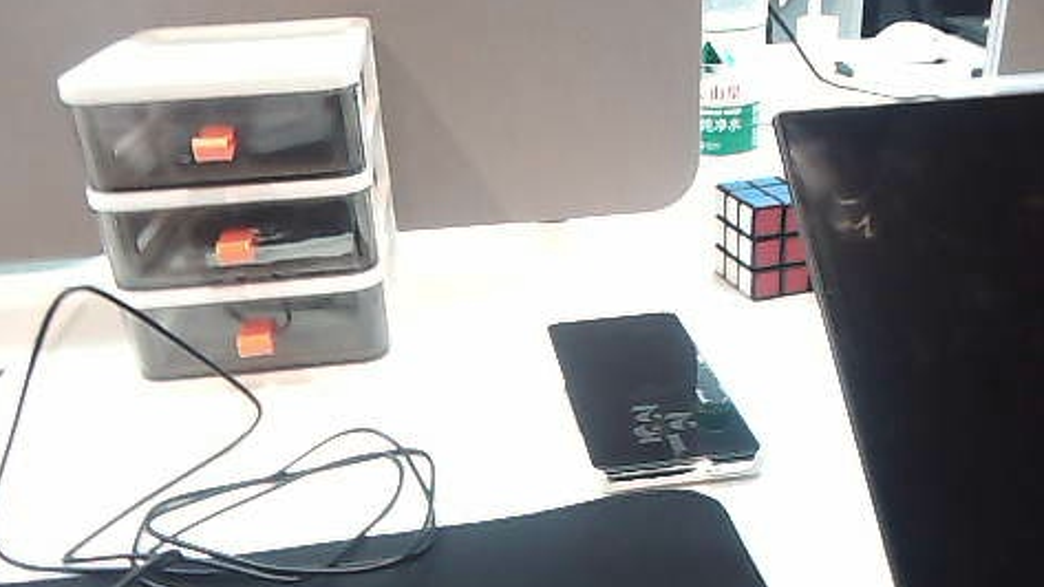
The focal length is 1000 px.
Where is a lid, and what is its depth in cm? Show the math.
Position in the image: (301, 54)
Endpoints: (68, 70), (368, 52)
Size in the image = sqrt((368 - 68)^2 + (70 - 52)^2) = 301 px
Real size ≈ 13.9 cm
Depth = focal length * real size / size in the image = 1000 * 13.9 / 301 = 46.2 cm
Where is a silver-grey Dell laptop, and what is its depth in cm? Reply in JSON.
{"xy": [1040, 263], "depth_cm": 34.3}
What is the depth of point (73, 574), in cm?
38.1
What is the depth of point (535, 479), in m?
0.43
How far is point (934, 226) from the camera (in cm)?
34.6
